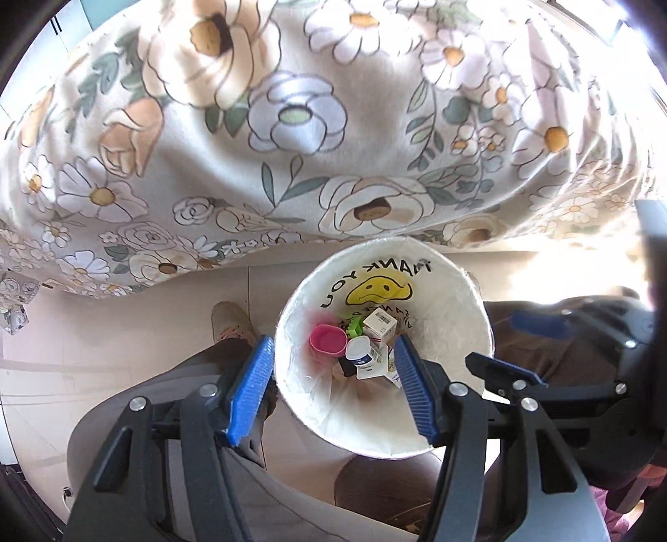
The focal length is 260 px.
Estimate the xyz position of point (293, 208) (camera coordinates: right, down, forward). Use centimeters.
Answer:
(-2.9, -4.7, 16.8)

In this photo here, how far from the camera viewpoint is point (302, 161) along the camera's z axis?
13.2 centimetres

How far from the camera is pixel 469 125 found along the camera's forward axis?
11.0 cm

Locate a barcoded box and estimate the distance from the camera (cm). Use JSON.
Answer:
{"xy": [378, 324], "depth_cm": 42.7}

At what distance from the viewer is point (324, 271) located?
27.0 centimetres

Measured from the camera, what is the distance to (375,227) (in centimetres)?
20.8

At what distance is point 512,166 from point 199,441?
0.690ft

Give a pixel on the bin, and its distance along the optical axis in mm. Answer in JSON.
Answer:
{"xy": [445, 333], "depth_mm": 328}

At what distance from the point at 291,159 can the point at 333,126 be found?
1.22 inches

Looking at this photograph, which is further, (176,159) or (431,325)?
(431,325)

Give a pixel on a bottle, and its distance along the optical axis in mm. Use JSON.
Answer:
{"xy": [362, 352], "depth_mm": 402}

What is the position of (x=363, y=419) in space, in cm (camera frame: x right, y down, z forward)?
(3.8, 20.4, 32.5)

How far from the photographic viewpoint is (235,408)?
0.069 metres

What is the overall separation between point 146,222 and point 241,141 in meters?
0.112

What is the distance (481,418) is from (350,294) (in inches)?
12.28

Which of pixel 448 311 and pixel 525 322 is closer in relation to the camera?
pixel 525 322

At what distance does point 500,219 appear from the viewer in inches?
8.60

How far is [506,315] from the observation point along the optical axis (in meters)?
0.346

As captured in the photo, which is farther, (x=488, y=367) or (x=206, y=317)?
(x=206, y=317)

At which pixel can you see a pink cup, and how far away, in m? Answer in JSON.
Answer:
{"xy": [328, 340], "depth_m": 0.439}

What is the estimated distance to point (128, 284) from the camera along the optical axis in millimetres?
239
